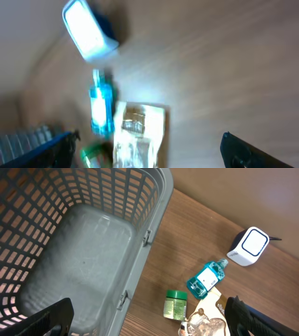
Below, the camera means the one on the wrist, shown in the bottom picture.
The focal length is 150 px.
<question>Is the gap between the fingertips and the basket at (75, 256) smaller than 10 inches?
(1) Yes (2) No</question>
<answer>(2)</answer>
